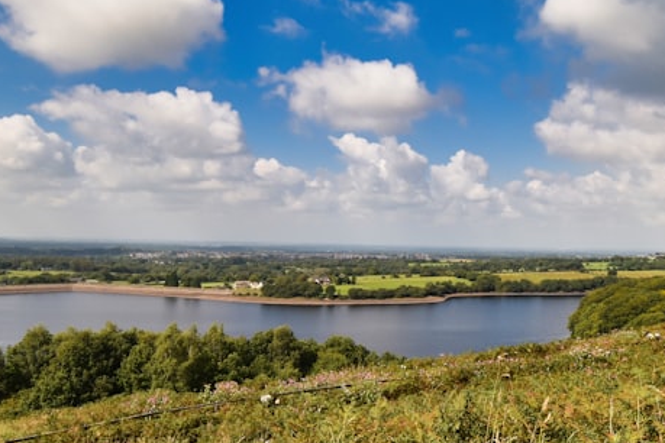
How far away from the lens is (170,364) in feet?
113

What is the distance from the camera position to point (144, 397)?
1521cm

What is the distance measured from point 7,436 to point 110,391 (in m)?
28.7

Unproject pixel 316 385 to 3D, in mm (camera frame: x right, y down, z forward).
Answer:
(-294, 3751, 12661)

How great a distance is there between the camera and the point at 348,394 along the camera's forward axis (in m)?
9.31

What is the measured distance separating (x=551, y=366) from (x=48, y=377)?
33161 mm

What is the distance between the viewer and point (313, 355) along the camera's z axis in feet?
146

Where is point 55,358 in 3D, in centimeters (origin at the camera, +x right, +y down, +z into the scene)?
(-1716, 874, 3647)

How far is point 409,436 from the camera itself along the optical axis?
4446mm

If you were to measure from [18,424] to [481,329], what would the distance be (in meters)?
71.6

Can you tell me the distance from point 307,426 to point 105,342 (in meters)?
35.7

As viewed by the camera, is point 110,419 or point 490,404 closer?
point 490,404

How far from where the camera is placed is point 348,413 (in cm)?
556

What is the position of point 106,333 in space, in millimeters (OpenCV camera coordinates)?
(-15031, 7740, 38992)

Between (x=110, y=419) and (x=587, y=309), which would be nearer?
(x=110, y=419)

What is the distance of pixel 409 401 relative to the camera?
22.1 ft

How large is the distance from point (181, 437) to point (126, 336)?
34217 millimetres

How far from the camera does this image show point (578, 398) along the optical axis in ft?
16.1

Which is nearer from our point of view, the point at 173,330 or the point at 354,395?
the point at 354,395

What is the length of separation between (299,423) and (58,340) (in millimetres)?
36814

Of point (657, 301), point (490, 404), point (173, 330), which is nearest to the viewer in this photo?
point (490, 404)

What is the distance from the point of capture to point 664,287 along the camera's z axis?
65.3 meters

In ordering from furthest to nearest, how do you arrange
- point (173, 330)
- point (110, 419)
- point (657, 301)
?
point (657, 301) > point (173, 330) > point (110, 419)
